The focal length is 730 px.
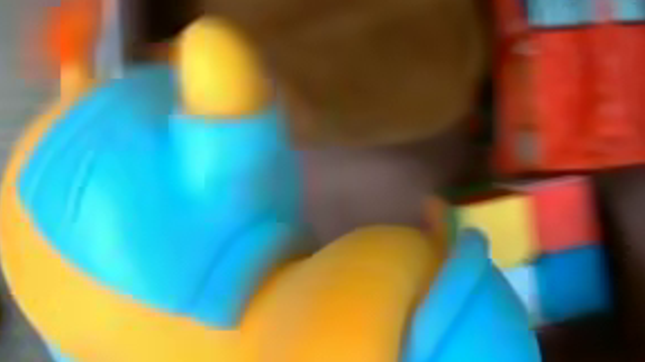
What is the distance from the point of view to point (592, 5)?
9.22 inches

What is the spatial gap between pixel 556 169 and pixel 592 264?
3.9cm

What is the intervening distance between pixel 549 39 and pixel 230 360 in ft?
0.578

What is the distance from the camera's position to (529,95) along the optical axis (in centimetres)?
24.4

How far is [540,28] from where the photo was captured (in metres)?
0.238

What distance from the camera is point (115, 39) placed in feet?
0.710

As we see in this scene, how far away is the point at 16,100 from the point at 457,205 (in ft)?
0.591

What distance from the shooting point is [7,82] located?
0.978 ft

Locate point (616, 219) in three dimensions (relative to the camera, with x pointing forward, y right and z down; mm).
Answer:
(290, 119, 15)

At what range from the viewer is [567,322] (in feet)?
0.860

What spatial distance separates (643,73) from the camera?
23.9 cm

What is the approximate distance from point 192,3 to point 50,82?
86 millimetres

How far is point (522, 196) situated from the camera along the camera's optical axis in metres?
0.257

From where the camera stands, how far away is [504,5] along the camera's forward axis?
251 millimetres

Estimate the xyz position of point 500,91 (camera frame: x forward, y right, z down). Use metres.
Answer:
(0.261, 0.064, -0.032)

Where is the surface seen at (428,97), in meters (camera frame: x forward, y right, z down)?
(0.238, 0.035, -0.027)
